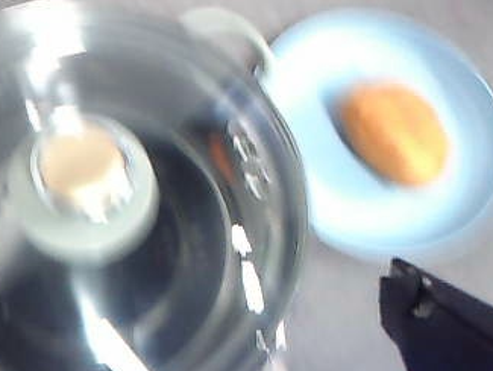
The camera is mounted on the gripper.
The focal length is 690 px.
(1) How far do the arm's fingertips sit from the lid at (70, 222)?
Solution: It's 18.9cm.
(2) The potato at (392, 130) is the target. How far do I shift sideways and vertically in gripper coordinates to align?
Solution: Move 16.8cm right and 9.2cm down.
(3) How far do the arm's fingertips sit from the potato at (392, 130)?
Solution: It's 40.4cm.
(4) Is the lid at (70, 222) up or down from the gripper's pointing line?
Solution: Shift down.
